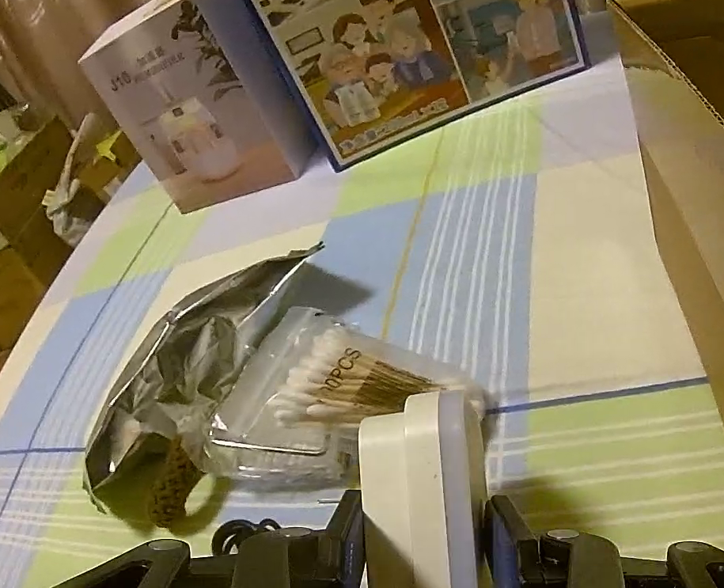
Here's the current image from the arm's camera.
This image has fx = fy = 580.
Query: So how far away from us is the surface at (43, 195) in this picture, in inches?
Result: Its depth is about 46.4 in.
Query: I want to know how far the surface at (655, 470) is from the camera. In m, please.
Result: I'd estimate 0.191 m.
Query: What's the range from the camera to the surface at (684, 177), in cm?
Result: Somewhere near 16.0 cm.
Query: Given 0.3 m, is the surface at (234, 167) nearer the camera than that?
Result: nope
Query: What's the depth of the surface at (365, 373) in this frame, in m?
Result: About 0.238 m.
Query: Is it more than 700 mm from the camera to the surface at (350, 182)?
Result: nope
